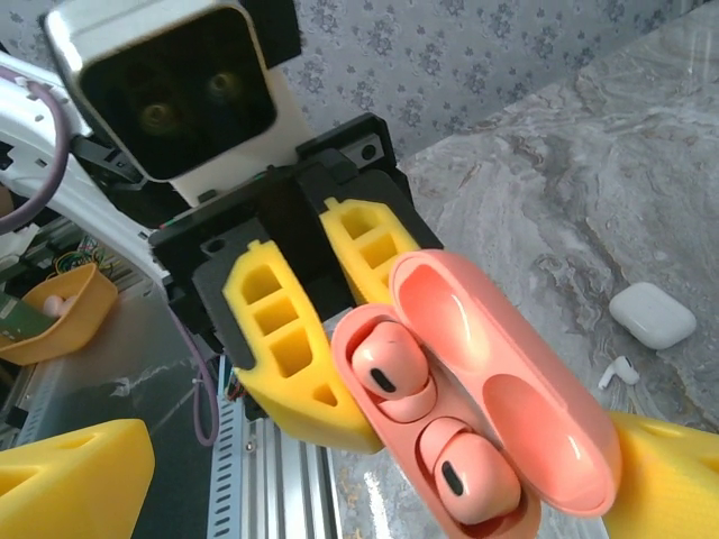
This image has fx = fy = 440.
The vertical direction in the picture that takes the seated earbud seen at (478, 483) to the coral earbud seen at (390, 365) is up.
From the camera's view, relative to the coral earbud seen at (390, 365), the pink case seen at (551, 429) is on the right.
Relative to the seated earbud seen at (478, 483), the gripper is on the left.
